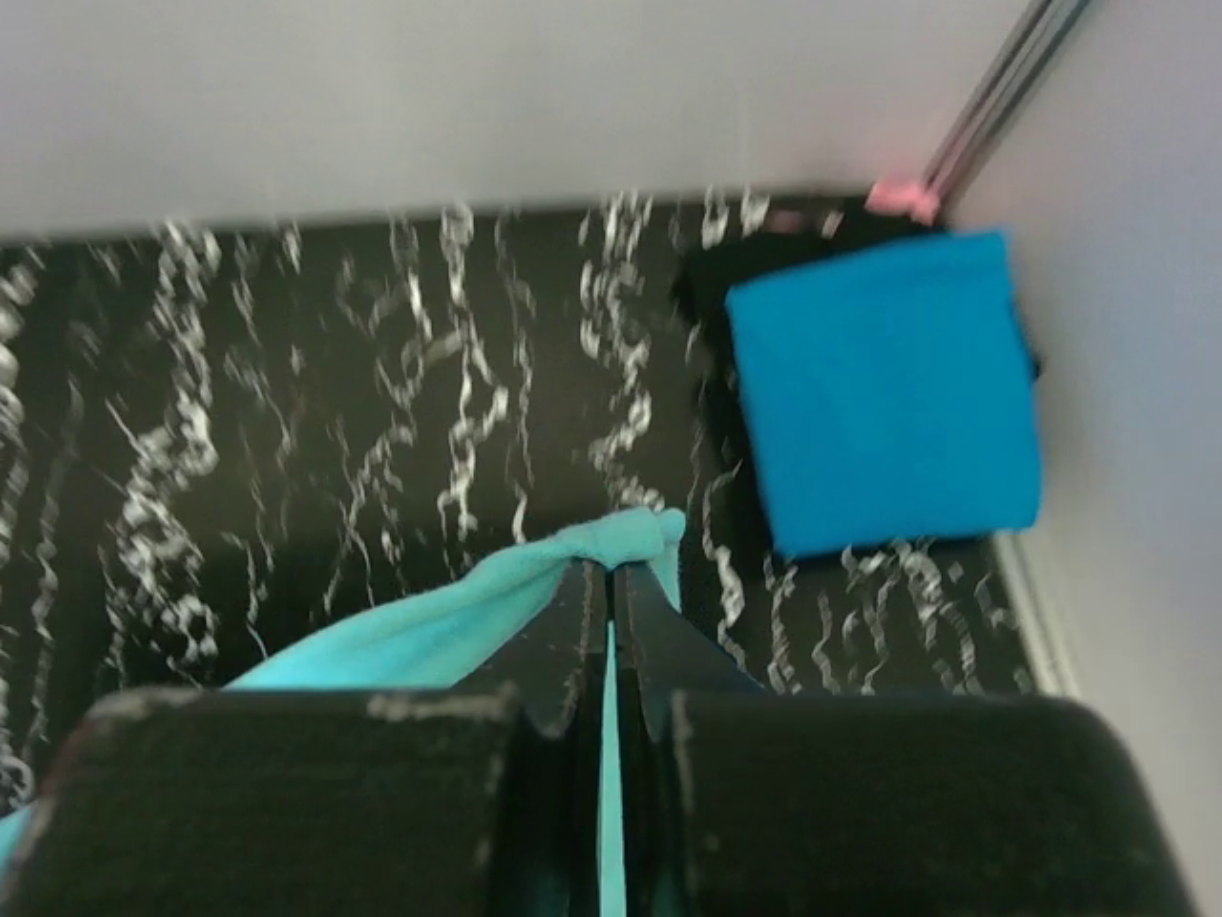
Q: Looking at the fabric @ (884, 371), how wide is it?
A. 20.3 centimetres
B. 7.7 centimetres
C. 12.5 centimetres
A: A
